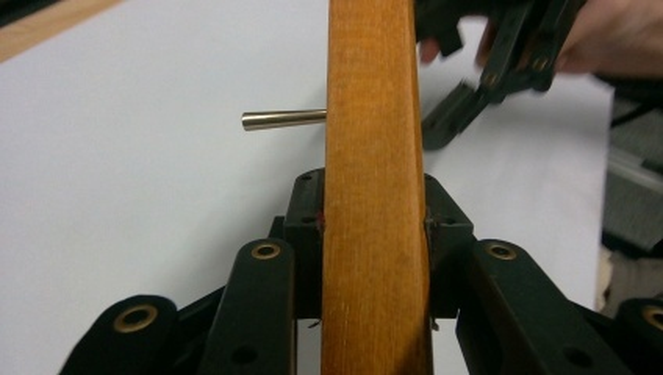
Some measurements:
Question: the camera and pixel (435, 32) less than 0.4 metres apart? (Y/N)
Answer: Y

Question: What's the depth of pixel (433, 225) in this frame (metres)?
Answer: 0.079 metres

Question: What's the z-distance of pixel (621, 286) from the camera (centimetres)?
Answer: 28.8 centimetres

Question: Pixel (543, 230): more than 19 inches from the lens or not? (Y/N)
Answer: N

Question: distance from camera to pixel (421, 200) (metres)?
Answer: 0.078 metres

